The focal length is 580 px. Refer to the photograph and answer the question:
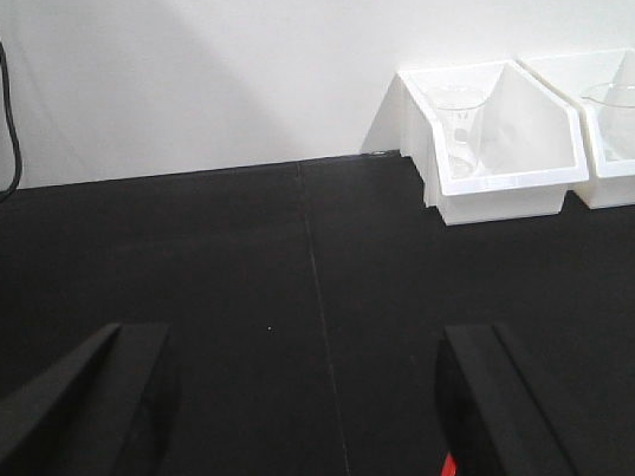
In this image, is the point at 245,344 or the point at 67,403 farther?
the point at 245,344

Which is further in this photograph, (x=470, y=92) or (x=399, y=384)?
(x=470, y=92)

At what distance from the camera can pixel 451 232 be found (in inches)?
25.41

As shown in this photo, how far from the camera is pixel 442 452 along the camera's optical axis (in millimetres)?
422

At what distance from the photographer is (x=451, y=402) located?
10.3 centimetres

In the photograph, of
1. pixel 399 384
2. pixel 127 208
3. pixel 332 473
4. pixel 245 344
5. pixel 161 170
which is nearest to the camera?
pixel 332 473

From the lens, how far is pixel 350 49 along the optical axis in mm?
743

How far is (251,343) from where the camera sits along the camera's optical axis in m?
0.525

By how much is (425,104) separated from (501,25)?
7.28 inches

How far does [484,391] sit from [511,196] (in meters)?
0.574

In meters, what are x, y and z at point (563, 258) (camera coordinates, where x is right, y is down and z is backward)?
(0.247, 0.020, -0.593)

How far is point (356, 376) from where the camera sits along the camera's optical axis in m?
0.485

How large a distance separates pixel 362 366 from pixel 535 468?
0.423 meters

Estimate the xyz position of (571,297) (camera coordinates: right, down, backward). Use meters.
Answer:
(0.234, 0.054, -0.545)

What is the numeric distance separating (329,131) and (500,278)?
33.9cm

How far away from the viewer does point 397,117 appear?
796 mm

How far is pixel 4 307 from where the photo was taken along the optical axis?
1.946 feet

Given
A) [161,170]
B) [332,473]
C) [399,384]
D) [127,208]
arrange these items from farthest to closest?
[161,170] > [127,208] > [399,384] > [332,473]

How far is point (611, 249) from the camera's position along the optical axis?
0.598 meters

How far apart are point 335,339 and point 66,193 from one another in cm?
46.7

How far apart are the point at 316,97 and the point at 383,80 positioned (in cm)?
9.2

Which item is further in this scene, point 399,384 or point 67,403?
point 399,384

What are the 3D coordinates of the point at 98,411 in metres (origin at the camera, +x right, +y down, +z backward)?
(-0.032, 0.026, -0.088)
